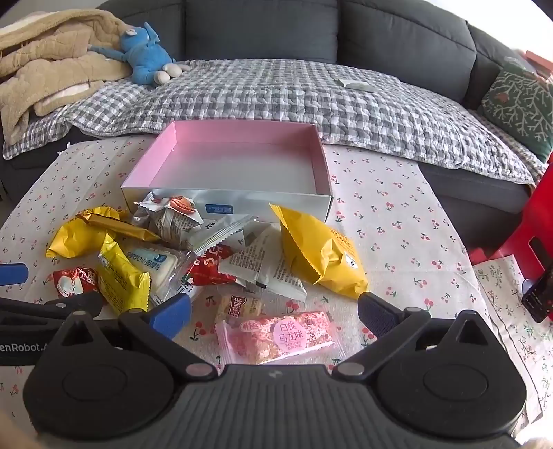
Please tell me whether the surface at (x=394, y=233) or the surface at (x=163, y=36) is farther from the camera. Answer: The surface at (x=163, y=36).
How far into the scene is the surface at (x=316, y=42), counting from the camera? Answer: 28.0 inches.
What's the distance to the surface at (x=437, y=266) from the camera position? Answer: 10.7 inches.
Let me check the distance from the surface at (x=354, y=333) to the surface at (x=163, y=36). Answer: 42.8 inches.
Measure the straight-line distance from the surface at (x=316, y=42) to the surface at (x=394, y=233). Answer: 31.1 inches.
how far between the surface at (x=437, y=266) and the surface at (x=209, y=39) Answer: 37.5 inches.
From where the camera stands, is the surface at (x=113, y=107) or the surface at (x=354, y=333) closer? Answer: The surface at (x=354, y=333).
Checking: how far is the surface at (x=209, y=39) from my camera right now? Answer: 27.5 inches.
